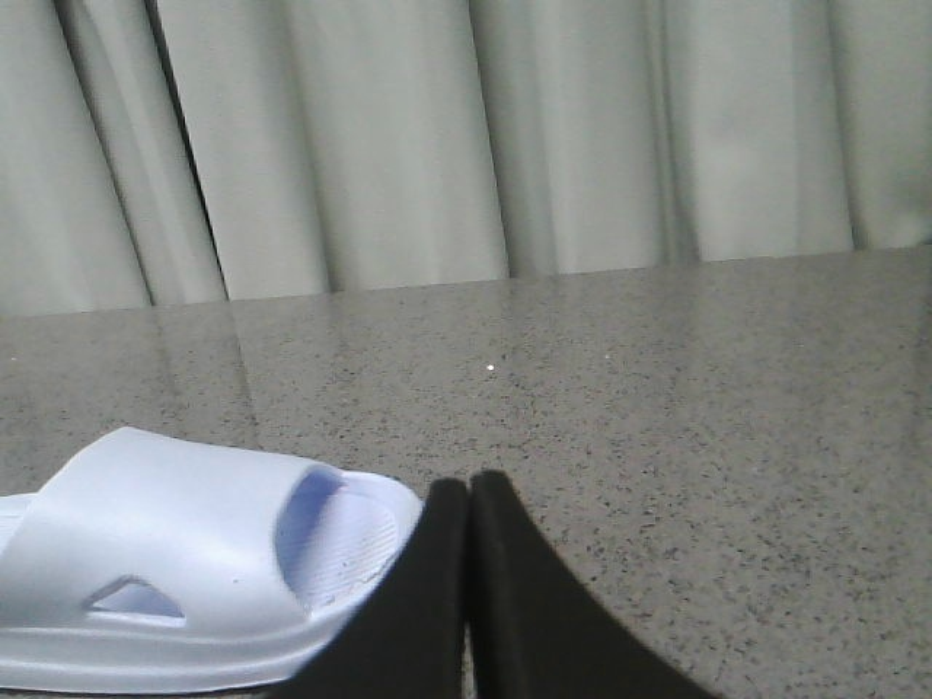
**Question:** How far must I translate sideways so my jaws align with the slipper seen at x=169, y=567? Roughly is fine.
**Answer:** left by 9 cm

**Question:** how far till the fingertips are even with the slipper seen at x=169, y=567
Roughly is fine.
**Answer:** 8 cm

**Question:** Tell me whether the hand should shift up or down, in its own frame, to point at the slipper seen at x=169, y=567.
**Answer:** down

